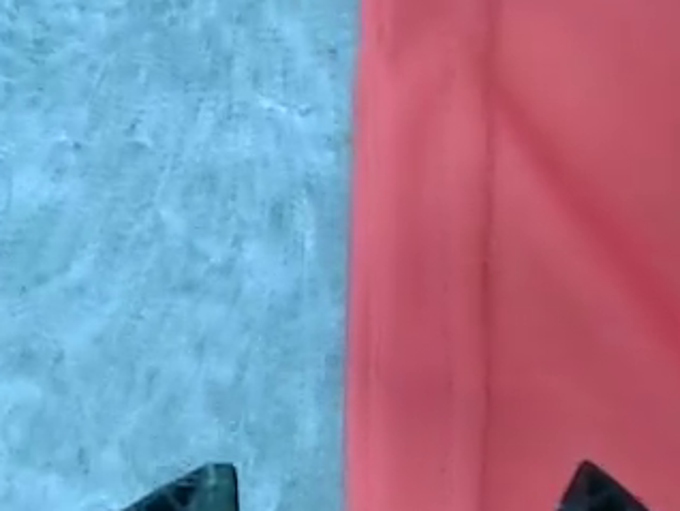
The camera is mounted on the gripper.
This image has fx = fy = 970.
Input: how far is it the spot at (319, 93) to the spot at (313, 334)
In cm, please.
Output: 3.9 centimetres
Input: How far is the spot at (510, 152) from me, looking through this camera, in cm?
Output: 15.5 centimetres
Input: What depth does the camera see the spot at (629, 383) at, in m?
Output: 0.160 metres
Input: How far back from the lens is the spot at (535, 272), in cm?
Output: 15.7 centimetres
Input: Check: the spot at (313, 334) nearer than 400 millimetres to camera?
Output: yes
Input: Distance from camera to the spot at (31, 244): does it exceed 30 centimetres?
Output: no
